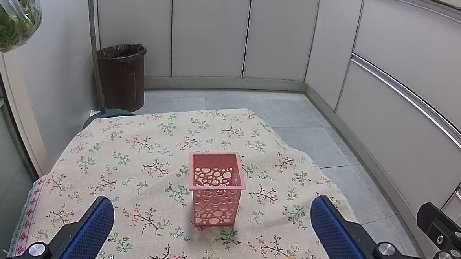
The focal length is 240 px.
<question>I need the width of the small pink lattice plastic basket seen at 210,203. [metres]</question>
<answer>Something like 0.075 metres.</answer>
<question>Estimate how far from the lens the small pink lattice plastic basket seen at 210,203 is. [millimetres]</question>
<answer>It's 345 millimetres away.</answer>
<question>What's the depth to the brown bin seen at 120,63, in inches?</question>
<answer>The camera is 38.6 inches from the brown bin seen at 120,63.</answer>
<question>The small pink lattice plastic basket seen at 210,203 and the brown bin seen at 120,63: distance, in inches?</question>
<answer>Around 33.7 inches, point to point.</answer>
